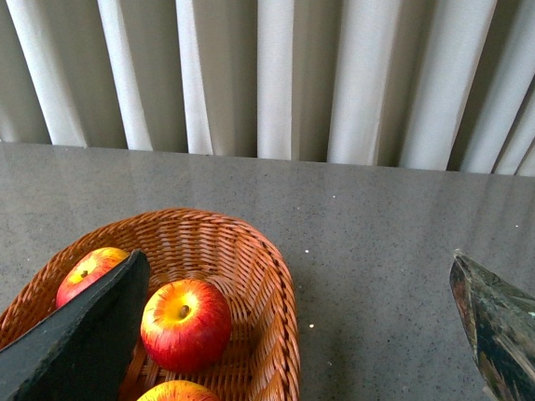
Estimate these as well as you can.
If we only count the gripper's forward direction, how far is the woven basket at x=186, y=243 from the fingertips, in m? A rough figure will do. About 0.25 m.
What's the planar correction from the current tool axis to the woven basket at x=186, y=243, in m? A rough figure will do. 0.09 m left, 0.19 m down.
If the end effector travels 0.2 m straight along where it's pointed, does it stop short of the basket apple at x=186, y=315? No.
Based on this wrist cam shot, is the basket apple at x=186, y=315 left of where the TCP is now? Yes.
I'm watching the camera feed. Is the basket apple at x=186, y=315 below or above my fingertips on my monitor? Below.
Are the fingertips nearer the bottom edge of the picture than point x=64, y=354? No.
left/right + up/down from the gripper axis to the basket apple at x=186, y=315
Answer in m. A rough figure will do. 0.07 m left, 0.16 m down.
